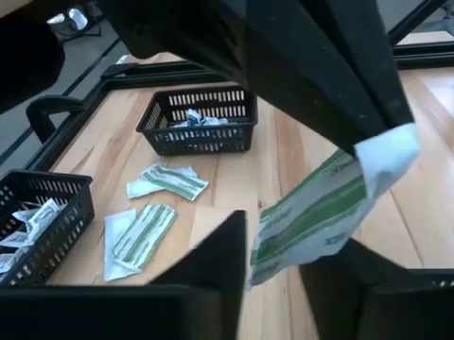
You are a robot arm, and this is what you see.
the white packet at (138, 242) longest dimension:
78 millimetres.
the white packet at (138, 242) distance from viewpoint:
315 millimetres.
